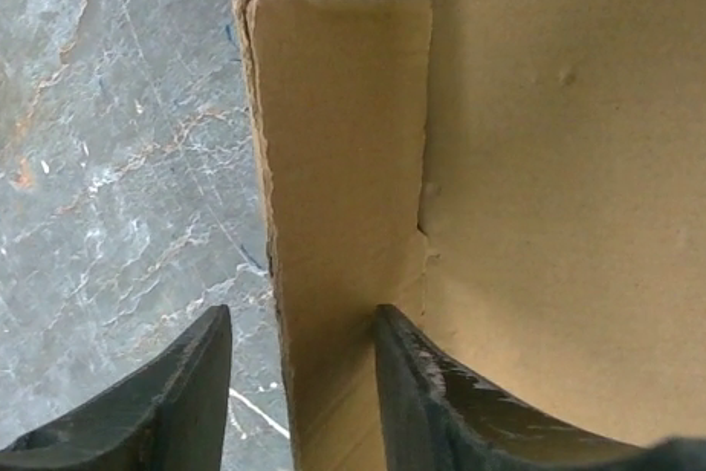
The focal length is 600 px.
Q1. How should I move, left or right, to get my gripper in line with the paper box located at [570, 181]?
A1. right

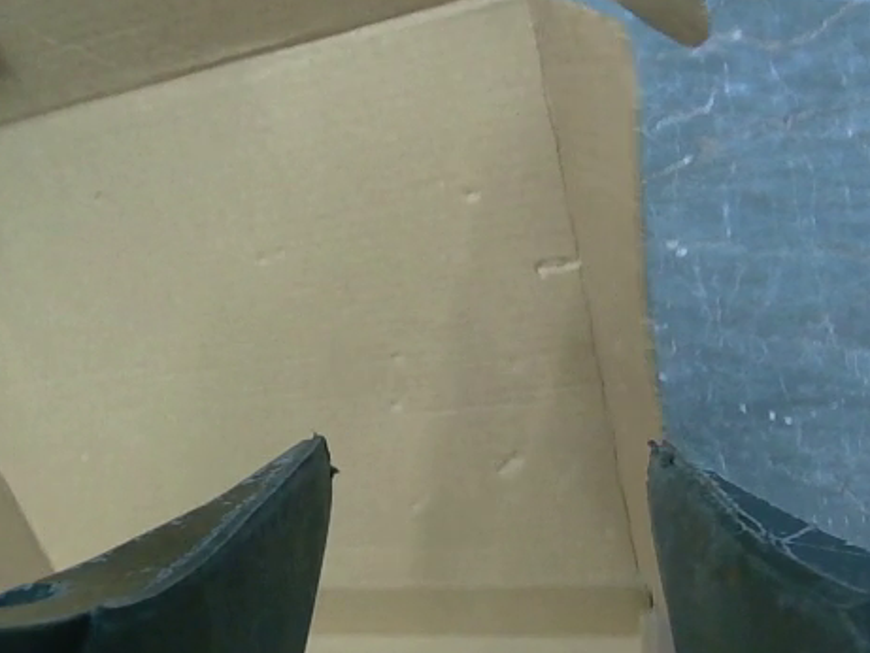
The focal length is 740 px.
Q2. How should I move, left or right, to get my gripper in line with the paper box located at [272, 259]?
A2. left

